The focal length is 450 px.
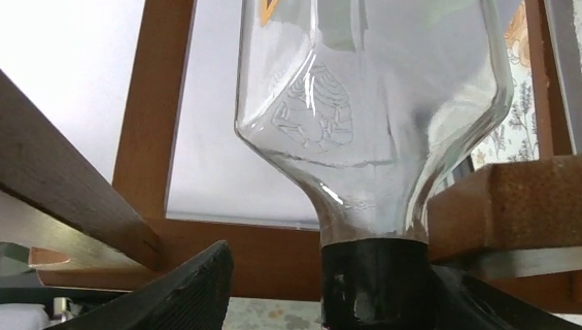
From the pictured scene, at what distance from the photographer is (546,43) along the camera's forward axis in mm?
232

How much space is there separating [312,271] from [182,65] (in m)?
0.106

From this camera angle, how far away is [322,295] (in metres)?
0.122

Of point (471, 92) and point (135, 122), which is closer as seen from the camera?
point (471, 92)

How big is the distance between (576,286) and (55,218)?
0.666 feet

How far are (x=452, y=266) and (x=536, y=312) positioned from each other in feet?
0.086

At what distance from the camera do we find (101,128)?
1.769ft

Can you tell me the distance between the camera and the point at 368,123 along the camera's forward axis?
0.120m

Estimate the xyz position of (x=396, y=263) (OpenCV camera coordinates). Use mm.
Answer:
(27, 25, 112)

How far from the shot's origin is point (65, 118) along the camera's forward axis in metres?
0.528

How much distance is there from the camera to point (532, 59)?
0.241 m

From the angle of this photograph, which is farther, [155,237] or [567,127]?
[567,127]

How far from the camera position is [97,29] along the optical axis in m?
0.441

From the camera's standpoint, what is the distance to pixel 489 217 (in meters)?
0.072

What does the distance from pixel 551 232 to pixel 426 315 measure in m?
0.051

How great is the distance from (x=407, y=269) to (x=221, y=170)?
513 millimetres

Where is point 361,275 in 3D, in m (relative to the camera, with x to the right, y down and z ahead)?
(0.018, 0.029, 0.113)

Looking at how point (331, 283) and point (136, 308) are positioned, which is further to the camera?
point (331, 283)

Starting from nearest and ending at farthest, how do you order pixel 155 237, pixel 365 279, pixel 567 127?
pixel 365 279 < pixel 155 237 < pixel 567 127

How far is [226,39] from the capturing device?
458 millimetres

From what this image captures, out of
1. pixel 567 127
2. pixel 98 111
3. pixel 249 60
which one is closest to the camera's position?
pixel 249 60

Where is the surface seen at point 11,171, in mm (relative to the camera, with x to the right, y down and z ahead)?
(-38, 1, 64)
